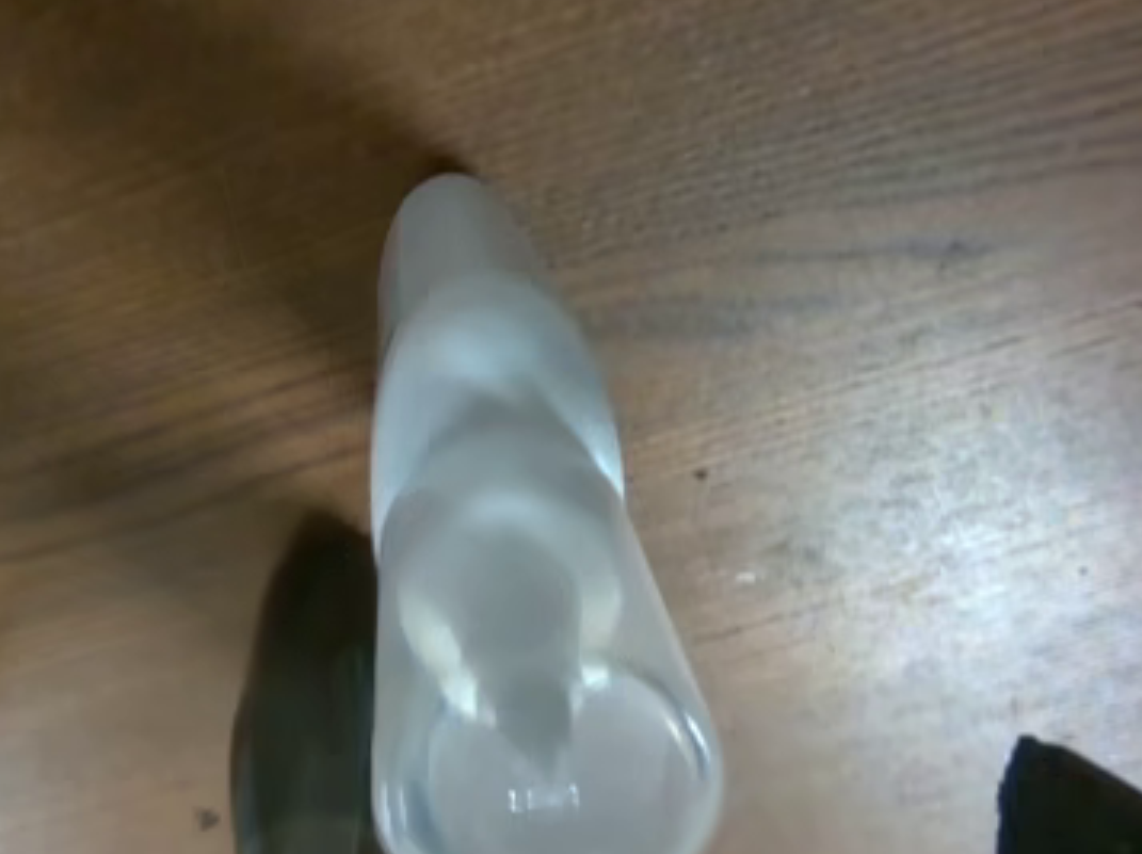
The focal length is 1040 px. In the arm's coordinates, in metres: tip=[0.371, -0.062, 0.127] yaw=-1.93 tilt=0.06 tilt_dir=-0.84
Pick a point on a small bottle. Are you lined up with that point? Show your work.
Small bottle: pixel (545, 753)
Where the gripper would land: (417, 812)
Offset right in the image ≈ 0.010 m
Offset up in the image ≈ 0.010 m
Image right, in the arm's axes = (cos(yaw), sin(yaw)) = (cos(-1.93), sin(-1.93)) = (-0.352, -0.936)
Image up, in the arm's axes = (-sin(yaw), cos(yaw)) = (0.936, -0.352)
Move = offset right * image right + offset up * image up = 0.010 * (-0.352, -0.936) + 0.010 * (0.936, -0.352) = (0.006, -0.013) m
New position = tip + move = (0.371, -0.062) + (0.006, -0.013) = (0.377, -0.075) m
Distance to move = sqrt(0.006^2 + (-0.013)^2) = 0.014 m
Lined up (within 0.02 m)? 0.014 < 0.02, so yes
